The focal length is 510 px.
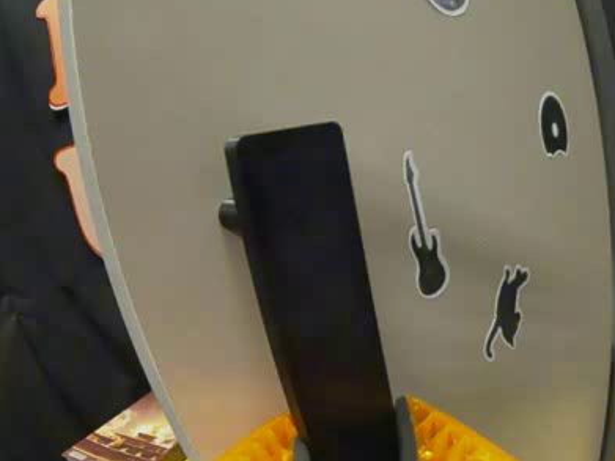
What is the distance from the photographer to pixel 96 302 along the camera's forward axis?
0.945m

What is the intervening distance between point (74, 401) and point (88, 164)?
1061 mm

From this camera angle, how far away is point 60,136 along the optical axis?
908mm

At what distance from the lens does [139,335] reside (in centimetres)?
11.9

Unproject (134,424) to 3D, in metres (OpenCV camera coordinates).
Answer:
(-0.249, 0.314, 0.656)

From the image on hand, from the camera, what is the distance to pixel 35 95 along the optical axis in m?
0.919

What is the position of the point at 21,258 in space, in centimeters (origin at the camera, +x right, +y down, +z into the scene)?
(-58.9, 7.6, 94.4)

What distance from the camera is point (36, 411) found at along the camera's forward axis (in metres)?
0.915

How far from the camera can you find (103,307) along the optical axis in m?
0.945

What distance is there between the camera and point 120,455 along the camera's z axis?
578mm

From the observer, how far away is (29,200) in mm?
941

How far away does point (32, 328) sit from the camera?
3.111 feet

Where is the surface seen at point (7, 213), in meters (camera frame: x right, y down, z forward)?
(-0.630, -0.029, 0.949)
